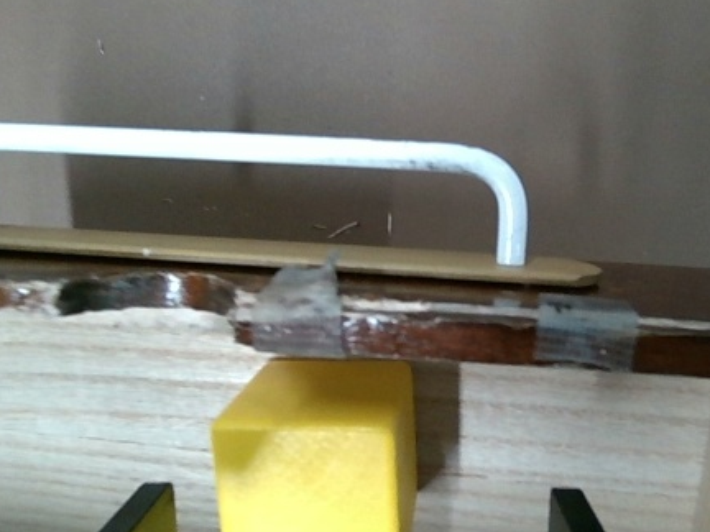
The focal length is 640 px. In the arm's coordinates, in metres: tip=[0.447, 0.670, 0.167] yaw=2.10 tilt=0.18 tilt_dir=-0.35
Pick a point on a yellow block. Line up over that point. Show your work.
Yellow block: pixel (316, 440)
Going straight down, the gripper lands at: (371, 494)
Gap right in the image ≈ -0.014 m
Gap up in the image ≈ 0.015 m
Image right, in the arm's axes = (cos(yaw), sin(yaw)) = (cos(2.10), sin(2.10)) = (-0.505, 0.863)
Image up, in the arm's axes = (-sin(yaw), cos(yaw)) = (-0.863, -0.505)
Move = gap right · image right + gap up · image up = -0.014 · (-0.505, 0.863) + 0.015 · (-0.863, -0.505) = (-0.006, -0.020) m
Goal = tip + move = (0.447, 0.670) + (-0.006, -0.020) = (0.441, 0.650) m
Length of the move = √((-0.006)² + (-0.020)²) = 0.021 m
Lined up before the move (within 0.02 m)? 0.021 ≥ 0.02, so no
